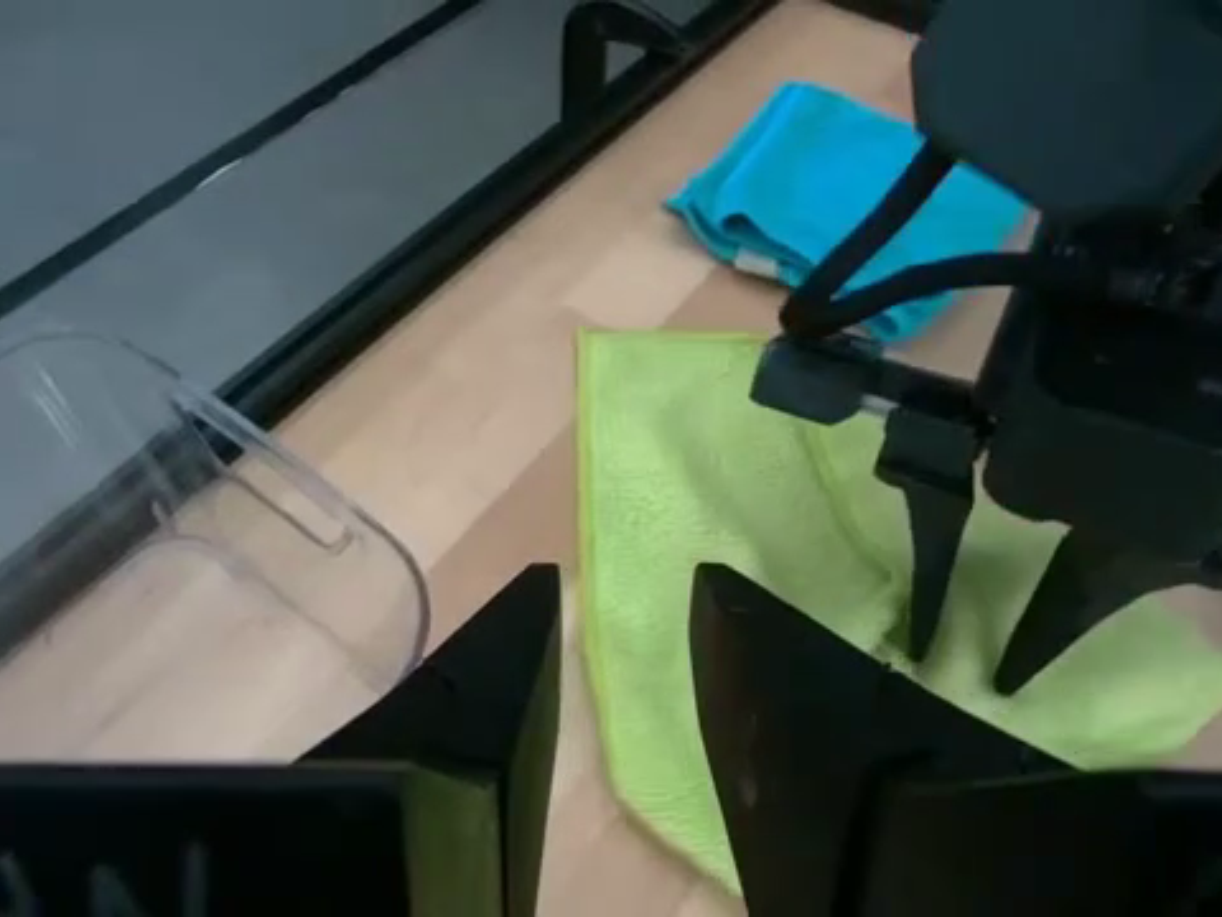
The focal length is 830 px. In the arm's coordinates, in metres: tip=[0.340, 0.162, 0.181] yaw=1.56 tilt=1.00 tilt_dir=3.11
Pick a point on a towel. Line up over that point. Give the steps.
Towel: at (734, 485)
Where the gripper would land: (567, 887)
Offset right in the image ≈ 0.070 m
Offset up in the image ≈ 0.153 m
Image right, in the arm's axes = (cos(yaw), sin(yaw)) = (cos(1.56), sin(1.56)) = (0.011, 1.000)
Image up, in the arm's axes = (-sin(yaw), cos(yaw)) = (-1.000, 0.011)
Move = offset right · image right + offset up · image up = 0.070 · (0.011, 1.000) + 0.153 · (-1.000, 0.011) = (-0.152, 0.072) m
Target = tip + move = (0.340, 0.162) + (-0.152, 0.072) = (0.188, 0.234) m
Length of the move = √((-0.152)² + 0.072²) = 0.168 m
Already lined up (within 0.02 m)? 0.168 ≥ 0.02, so no
